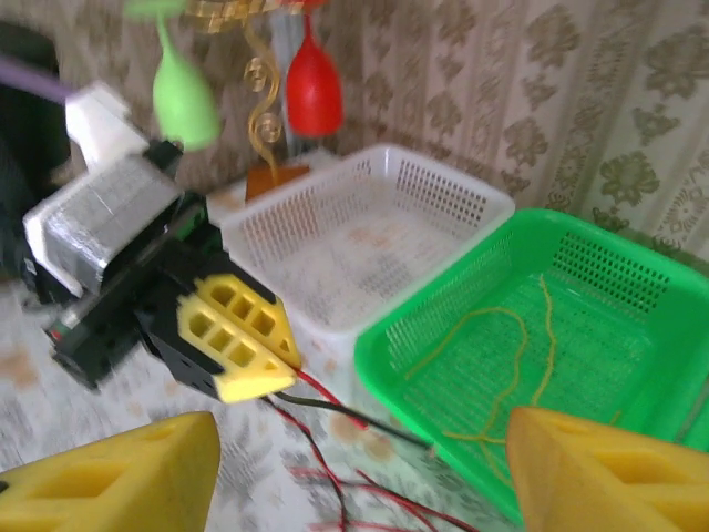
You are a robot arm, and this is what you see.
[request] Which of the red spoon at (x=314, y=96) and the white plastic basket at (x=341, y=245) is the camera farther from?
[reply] The white plastic basket.
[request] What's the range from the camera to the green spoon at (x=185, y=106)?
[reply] Roughly 57.2 cm.
